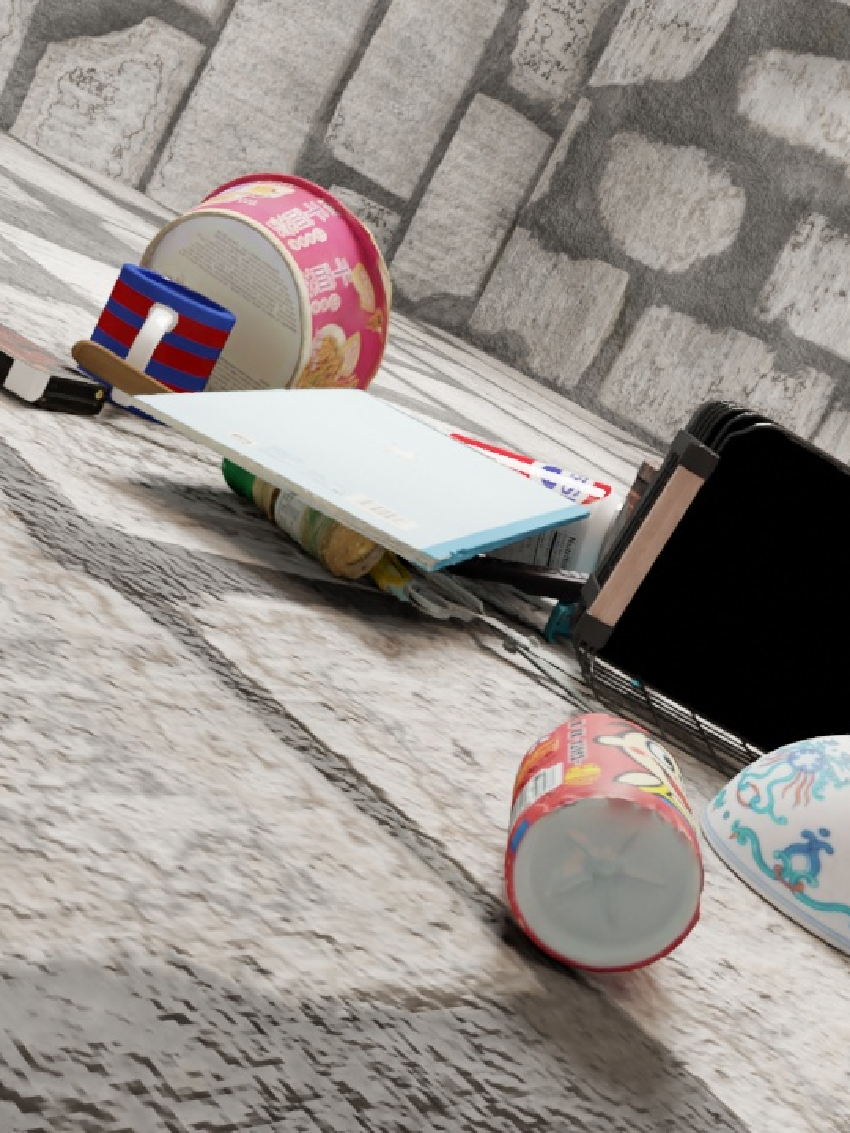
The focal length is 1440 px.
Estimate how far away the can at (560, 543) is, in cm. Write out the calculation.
Edges: (450, 435), (616, 495)
Actual size across the line of sight ~ 11.6 cm
Apparent size = sqrt((616 - 450)**2 + (495 - 435)**2) = 177 px
Distance = focal length * actual size / apparent size = 1440 * 11.6 / 177 = 94.4 cm
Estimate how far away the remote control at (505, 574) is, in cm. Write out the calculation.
Edges: (441, 568), (581, 597)
Actual size across the line of sight ~ 8.4 cm
Apparent size = sqrt((581 - 441)**2 + (597 - 568)**2) = 143 px
Distance = focal length * actual size / apparent size = 1440 * 8.4 / 143 = 84.6 cm
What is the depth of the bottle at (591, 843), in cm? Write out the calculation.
Edges: (603, 712), (603, 973)
Actual size across the line of sight ~ 8.9 cm
Apparent size = 973 - 712 = 261 px
Distance = focal length * actual size / apparent size = 1440 * 8.9 / 261 = 49.1 cm
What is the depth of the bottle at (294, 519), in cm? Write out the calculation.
Edges: (222, 474), (379, 564)
Actual size across the line of sight ~ 9.7 cm
Apparent size = sqrt((379 - 222)**2 + (564 - 474)**2) = 181 px
Distance = focal length * actual size / apparent size = 1440 * 9.7 / 181 = 77.2 cm
